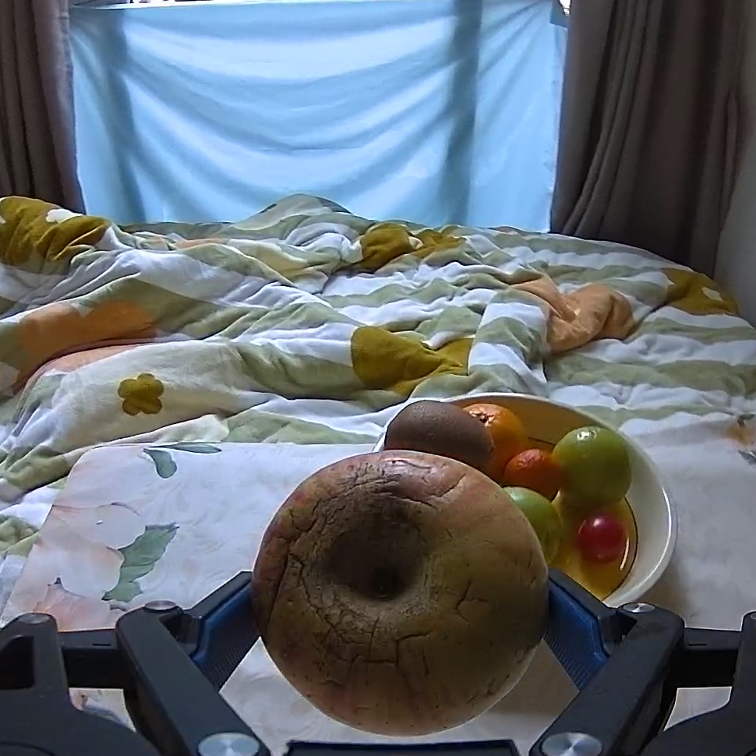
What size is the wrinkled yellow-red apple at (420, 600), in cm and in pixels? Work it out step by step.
Physical size ≈ 6.3 cm
Opposite edges: (269, 525), (531, 656)
Apparent size = √((531 - 269)² + (656 - 525)²) = 293 px
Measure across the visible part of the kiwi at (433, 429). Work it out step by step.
Physical size ≈ 5.8 cm
Opposite edges: (392, 420), (491, 442)
Apparent size = √((491 - 392)² + (442 - 420)²) = 101 px
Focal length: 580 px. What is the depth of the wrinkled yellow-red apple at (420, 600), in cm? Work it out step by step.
Distance = focal length × physical size / apparent size = 580 × 6.3 / 293 = 12.5 cm
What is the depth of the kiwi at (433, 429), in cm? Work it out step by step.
Distance = focal length × physical size / apparent size = 580 × 5.8 / 101 = 33.3 cm
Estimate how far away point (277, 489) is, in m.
0.386
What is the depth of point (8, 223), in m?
0.858
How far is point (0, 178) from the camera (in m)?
1.075
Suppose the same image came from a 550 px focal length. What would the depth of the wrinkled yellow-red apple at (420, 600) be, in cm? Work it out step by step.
Distance = focal length × physical size / apparent size = 550 × 6.3 / 293 = 11.8 cm
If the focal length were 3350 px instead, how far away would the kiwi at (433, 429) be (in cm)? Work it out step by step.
Distance = focal length × physical size / apparent size = 3350 × 5.8 / 101 = 192.4 cm
